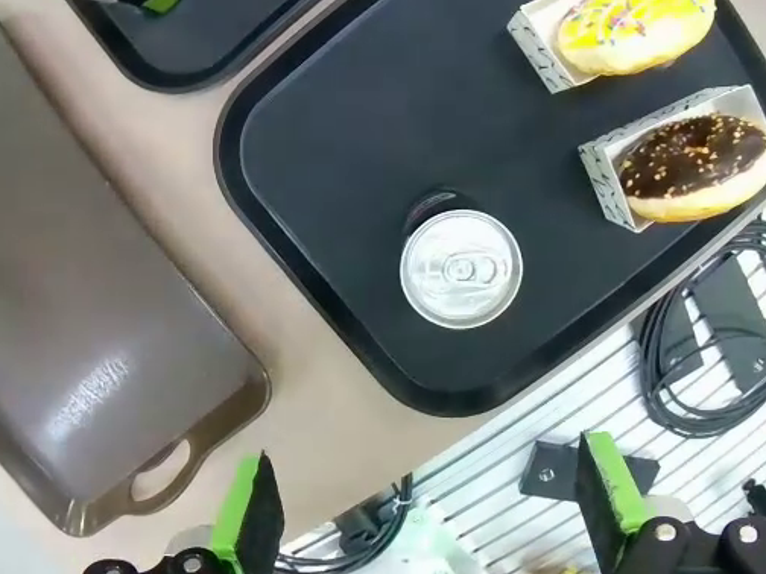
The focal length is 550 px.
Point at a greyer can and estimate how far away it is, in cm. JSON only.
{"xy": [462, 255], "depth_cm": 22.8}
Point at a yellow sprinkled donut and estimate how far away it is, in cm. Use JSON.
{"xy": [645, 18], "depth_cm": 21.5}
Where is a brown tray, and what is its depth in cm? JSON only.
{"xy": [56, 327], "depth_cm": 37.4}
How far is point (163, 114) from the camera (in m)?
0.326
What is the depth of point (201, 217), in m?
0.347
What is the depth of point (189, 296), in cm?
36.2
